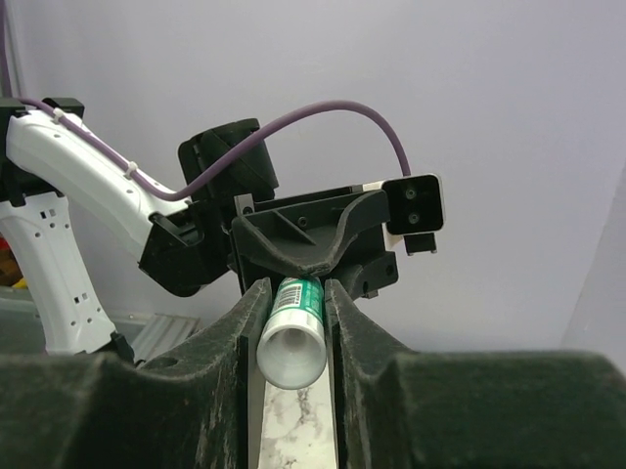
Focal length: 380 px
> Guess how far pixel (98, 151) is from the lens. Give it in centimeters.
36.5 cm.
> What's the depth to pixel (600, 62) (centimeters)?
59.7 cm.
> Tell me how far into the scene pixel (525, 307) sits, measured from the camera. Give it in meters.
0.755 m.
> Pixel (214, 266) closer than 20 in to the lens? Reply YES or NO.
YES.
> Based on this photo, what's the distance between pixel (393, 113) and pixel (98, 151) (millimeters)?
454 mm.
